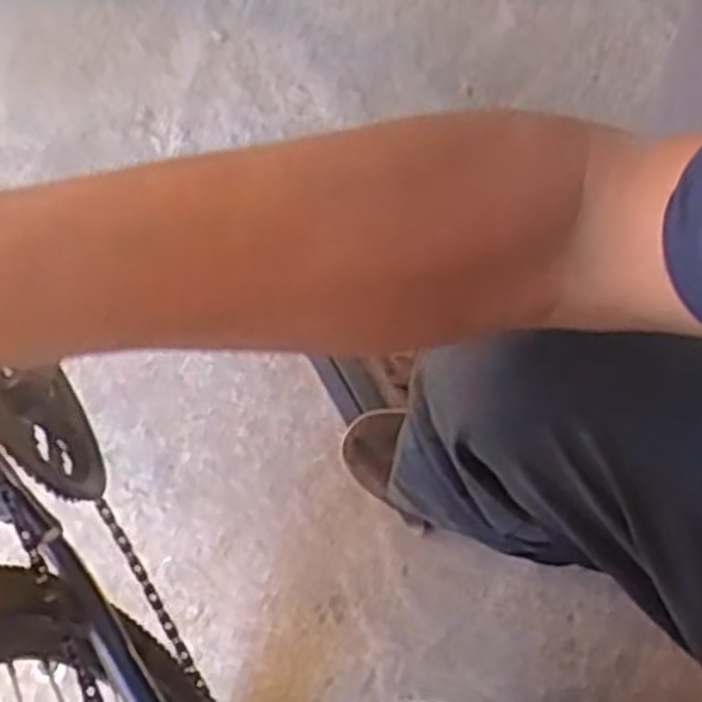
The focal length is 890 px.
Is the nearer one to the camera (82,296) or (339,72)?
(82,296)

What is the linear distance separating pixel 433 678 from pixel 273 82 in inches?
26.15

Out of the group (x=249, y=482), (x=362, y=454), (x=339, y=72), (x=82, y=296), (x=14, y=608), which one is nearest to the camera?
(x=82, y=296)

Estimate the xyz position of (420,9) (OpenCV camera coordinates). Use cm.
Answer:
(7.8, -37.9, 99.3)

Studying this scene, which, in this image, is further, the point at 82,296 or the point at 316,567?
the point at 316,567

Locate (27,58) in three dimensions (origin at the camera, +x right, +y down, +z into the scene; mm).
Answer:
(-369, -336, 1072)

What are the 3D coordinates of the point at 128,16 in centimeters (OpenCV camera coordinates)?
(-25.4, -38.6, 106.6)

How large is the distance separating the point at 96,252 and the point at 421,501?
53.1 centimetres

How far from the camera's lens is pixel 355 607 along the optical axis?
856mm

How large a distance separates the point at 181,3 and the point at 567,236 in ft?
2.964

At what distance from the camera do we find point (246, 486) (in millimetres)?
912

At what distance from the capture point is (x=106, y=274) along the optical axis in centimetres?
25.0

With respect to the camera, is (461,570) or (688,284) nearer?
(688,284)

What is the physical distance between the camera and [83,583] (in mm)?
602

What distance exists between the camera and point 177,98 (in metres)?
1.033

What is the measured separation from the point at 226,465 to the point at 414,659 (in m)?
0.270

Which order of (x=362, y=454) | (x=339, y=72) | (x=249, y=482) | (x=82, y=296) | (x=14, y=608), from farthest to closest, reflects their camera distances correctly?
1. (x=339, y=72)
2. (x=249, y=482)
3. (x=362, y=454)
4. (x=14, y=608)
5. (x=82, y=296)

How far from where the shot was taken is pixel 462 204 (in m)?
0.283

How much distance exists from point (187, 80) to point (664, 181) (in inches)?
33.17

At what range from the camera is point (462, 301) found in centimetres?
30.8

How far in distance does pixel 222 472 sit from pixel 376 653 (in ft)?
0.786

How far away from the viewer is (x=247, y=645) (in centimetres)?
86.1

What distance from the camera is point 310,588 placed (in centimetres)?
86.8
